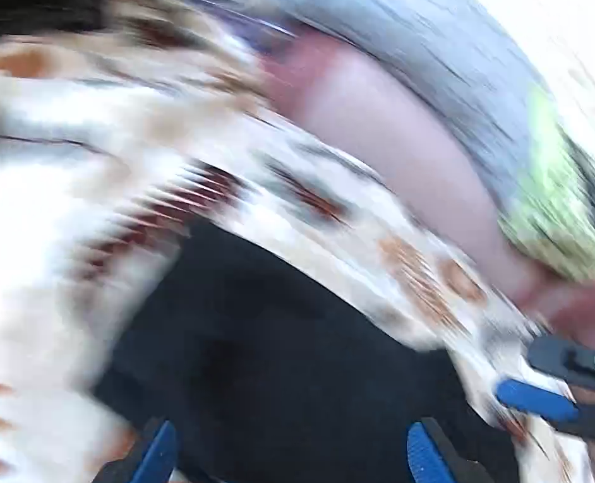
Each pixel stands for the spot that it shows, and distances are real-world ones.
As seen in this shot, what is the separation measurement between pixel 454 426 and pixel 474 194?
0.531 meters

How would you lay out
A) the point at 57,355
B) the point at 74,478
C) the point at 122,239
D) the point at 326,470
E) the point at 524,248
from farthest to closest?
the point at 524,248 → the point at 122,239 → the point at 326,470 → the point at 57,355 → the point at 74,478

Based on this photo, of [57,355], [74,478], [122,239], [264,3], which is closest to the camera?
[74,478]

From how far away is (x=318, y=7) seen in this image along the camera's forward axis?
583mm

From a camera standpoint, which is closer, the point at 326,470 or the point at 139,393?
the point at 139,393

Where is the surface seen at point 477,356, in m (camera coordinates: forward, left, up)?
(0.455, -0.239, -0.142)

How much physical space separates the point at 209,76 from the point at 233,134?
0.397 feet

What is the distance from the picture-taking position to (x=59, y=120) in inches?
9.65

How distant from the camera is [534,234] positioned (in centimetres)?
65.5

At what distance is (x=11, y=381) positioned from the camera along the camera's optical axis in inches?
4.97

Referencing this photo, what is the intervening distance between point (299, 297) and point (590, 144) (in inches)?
41.93

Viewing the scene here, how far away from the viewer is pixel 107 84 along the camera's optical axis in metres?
0.333

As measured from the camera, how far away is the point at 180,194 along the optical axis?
29.5 centimetres

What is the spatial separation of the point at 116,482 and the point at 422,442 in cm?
8.3

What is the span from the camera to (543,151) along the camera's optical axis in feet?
2.099

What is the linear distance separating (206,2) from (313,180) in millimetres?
406

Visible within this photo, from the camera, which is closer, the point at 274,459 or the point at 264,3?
the point at 274,459

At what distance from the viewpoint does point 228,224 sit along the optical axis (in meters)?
0.311

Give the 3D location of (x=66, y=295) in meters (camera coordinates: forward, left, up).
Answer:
(0.172, 0.118, -0.023)

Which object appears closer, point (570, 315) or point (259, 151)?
point (259, 151)

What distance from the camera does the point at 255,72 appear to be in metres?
0.616

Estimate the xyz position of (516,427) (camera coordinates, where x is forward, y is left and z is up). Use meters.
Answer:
(0.405, -0.291, -0.227)

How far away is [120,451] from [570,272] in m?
0.902
